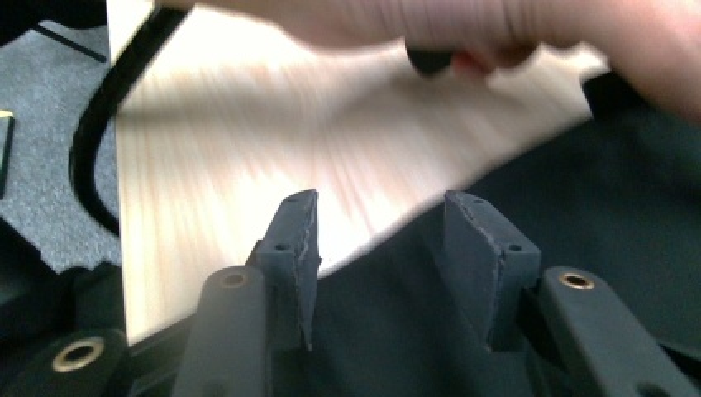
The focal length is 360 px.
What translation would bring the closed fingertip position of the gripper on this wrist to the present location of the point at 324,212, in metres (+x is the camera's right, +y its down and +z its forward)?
(-0.019, -0.001, 0.032)

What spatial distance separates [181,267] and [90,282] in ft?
0.667

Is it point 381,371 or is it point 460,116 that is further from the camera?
point 460,116

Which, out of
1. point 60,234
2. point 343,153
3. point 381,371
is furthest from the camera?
point 60,234

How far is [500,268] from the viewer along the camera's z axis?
7.1cm

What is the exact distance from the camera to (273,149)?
6.34 inches

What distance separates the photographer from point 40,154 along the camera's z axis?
1026mm

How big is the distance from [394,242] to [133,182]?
11.2 cm

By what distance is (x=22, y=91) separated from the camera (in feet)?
3.798

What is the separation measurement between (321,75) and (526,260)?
14.8 centimetres

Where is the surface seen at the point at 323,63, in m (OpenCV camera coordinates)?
(-0.014, -0.072, 0.192)

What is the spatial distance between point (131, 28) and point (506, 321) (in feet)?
0.802

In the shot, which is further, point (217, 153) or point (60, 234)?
point (60, 234)

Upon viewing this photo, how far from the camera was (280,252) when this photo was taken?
7.2cm

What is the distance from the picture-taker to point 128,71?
16.3 cm

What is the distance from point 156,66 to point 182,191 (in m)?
0.086

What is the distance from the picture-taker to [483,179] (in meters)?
0.154

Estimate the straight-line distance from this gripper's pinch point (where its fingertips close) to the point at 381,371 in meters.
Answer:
0.051

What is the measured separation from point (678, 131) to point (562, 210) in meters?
0.068

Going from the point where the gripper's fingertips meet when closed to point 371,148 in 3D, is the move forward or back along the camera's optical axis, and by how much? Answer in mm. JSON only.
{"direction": "forward", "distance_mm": 49}

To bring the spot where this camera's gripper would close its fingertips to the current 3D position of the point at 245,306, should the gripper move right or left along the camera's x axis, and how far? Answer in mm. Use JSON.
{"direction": "left", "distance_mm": 27}

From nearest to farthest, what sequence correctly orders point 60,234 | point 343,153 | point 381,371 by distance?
1. point 381,371
2. point 343,153
3. point 60,234

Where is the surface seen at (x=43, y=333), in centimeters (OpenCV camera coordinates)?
(-19.7, 8.7, 23.0)

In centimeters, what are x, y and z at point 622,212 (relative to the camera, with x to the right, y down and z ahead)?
(11.3, 0.6, 14.8)

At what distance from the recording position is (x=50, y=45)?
50.20 inches

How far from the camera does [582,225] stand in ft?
0.480

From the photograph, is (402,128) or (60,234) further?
(60,234)
